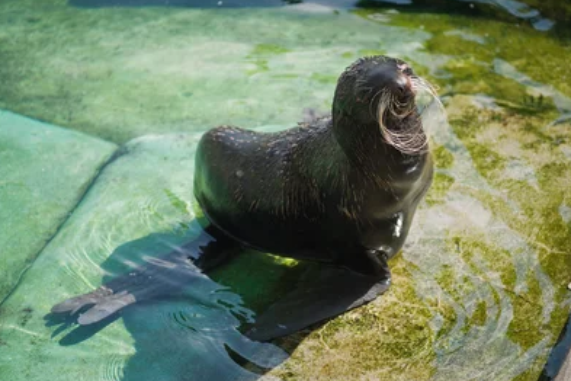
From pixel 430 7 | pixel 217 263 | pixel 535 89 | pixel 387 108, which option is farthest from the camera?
pixel 430 7

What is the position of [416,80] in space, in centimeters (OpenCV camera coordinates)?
(55, -46, 369)

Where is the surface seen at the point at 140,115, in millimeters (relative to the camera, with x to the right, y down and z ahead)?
(-891, -460, 5520)

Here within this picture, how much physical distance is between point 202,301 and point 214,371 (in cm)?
44

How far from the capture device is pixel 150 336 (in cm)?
402

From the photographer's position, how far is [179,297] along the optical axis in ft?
13.7

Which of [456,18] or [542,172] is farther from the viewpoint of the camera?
[456,18]

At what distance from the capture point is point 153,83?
5.79 m

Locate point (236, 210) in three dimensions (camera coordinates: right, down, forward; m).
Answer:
(-0.23, 0.09, 4.24)

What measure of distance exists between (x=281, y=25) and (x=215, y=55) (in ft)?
1.75

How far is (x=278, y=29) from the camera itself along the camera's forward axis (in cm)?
611

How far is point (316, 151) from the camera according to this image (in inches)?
157

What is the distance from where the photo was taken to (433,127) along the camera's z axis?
4645 millimetres

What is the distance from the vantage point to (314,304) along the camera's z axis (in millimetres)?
3795

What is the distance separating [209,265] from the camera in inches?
171

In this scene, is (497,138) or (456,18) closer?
(497,138)

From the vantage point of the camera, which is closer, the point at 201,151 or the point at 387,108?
the point at 387,108

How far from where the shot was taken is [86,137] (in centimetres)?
539

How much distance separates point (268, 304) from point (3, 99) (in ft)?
8.87

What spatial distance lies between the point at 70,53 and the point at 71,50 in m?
0.04

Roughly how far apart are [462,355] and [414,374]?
0.22 m

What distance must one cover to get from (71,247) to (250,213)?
995 millimetres

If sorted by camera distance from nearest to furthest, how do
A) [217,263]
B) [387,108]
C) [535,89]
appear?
[387,108] → [217,263] → [535,89]
